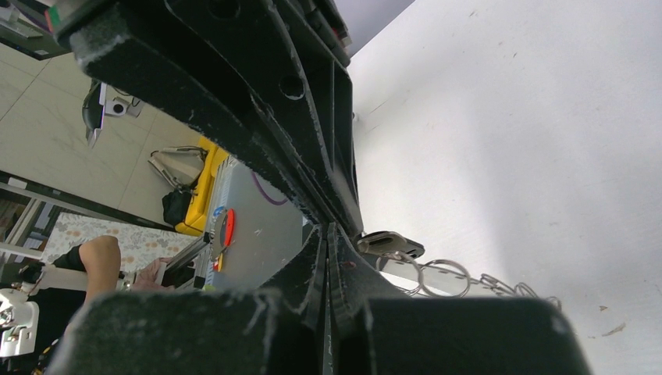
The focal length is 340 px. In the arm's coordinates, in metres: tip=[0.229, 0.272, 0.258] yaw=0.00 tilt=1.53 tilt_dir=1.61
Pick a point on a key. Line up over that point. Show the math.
Key: at (391, 244)
Going straight down, the gripper lands at: (374, 252)
Gap right in the image ~ 0.008 m
Gap up in the image ~ 0.003 m
Image right, in the arm's axes = (cos(yaw), sin(yaw)) = (cos(0.00), sin(0.00)) = (1.000, 0.000)
Image up, in the arm's axes = (-sin(yaw), cos(yaw)) = (0.000, 1.000)
Move = gap right * image right + gap up * image up = 0.008 * (1.000, 0.000) + 0.003 * (0.000, 1.000) = (0.008, 0.003) m
Goal = tip + move = (0.229, 0.272) + (0.008, 0.003) = (0.237, 0.275) m
Distance to move = sqrt(0.008**2 + 0.003**2) = 0.009 m
Lined up before moving (within 0.02 m)? 0.009 < 0.02, so yes
